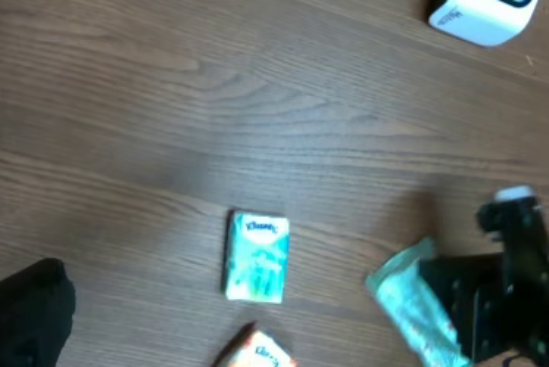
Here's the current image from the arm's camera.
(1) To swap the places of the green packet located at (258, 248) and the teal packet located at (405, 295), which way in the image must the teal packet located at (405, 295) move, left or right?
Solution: left
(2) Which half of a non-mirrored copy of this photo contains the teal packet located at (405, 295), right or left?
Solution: right
